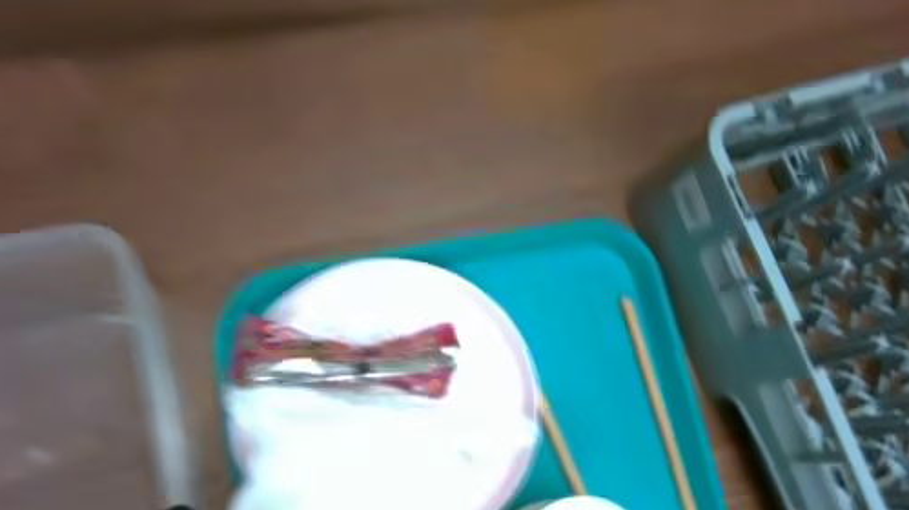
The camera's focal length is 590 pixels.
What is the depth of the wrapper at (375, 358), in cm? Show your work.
Real size ≈ 13.0 cm
Opposite edges: (236, 354), (454, 361)
Apparent size = √((454 − 236)² + (361 − 354)²) = 218 px
Depth = focal length × real size ÷ apparent size = 590 × 13.0 ÷ 218 = 35.2 cm
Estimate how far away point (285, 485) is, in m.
0.349
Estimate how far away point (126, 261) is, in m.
0.282
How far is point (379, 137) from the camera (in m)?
0.425
